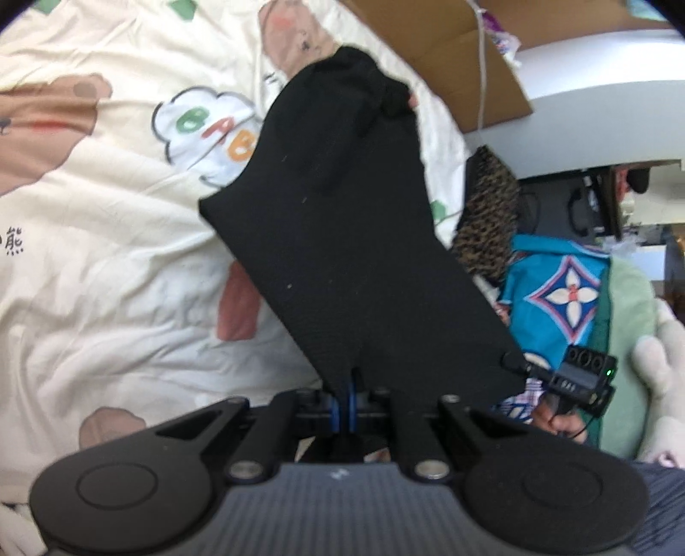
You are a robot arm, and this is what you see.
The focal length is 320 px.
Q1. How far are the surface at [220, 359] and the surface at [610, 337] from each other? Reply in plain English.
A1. They're about 710 millimeters apart.

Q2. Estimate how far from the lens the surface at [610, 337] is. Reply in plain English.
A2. Roughly 484 millimeters from the viewpoint.

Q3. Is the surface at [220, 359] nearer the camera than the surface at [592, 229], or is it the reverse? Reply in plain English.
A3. The closer one is the surface at [220, 359].

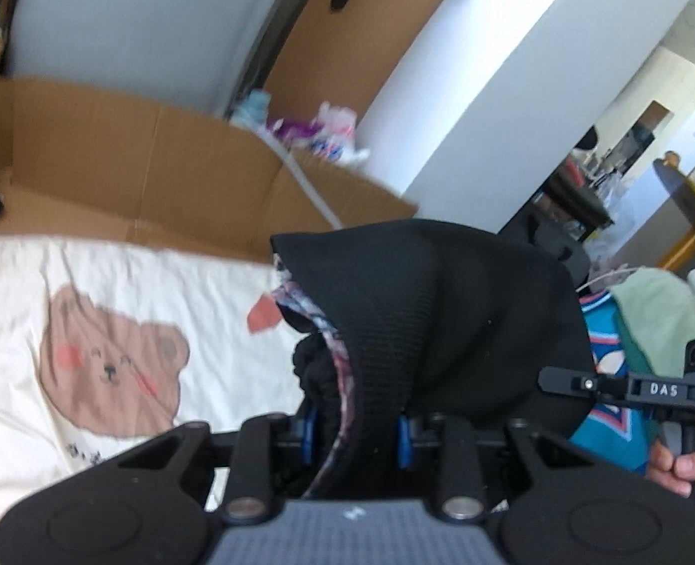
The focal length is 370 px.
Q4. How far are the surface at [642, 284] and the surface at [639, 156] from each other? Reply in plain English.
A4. They're about 2881 millimeters apart.

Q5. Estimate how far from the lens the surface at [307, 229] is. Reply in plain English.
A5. Roughly 602 millimeters from the viewpoint.

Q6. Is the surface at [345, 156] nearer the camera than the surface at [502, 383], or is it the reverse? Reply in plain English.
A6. The closer one is the surface at [502, 383].

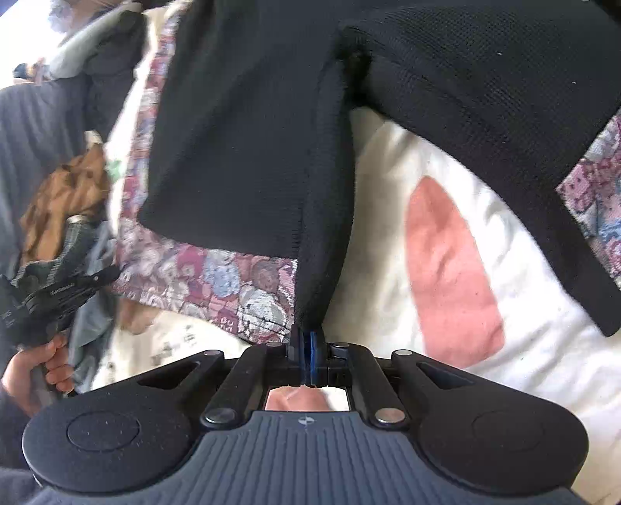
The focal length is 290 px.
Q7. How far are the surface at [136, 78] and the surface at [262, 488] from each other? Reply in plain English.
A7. They're about 575 millimeters apart.

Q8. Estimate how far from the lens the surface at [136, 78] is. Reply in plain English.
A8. Roughly 364 millimeters from the viewpoint.

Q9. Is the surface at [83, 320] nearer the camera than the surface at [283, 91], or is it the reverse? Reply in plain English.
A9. The closer one is the surface at [283, 91].

